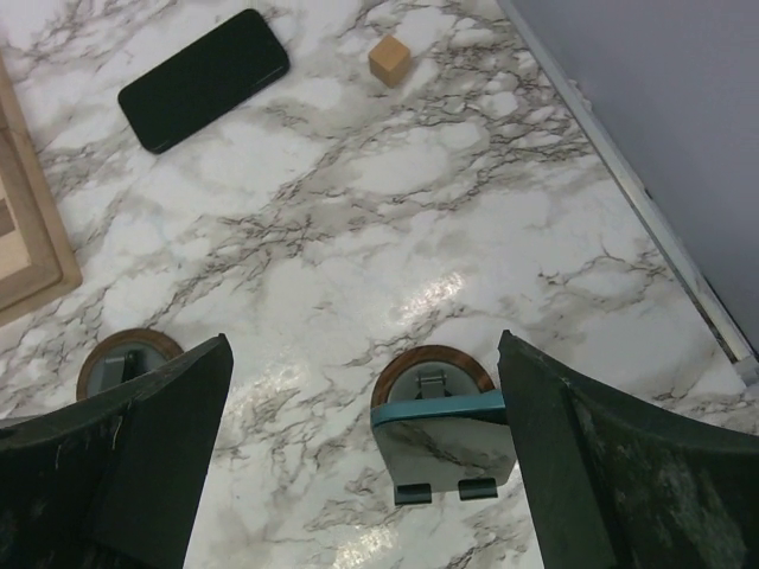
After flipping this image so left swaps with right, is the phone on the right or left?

right

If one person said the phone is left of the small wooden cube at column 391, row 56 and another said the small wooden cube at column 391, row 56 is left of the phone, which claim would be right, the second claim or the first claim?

the first claim

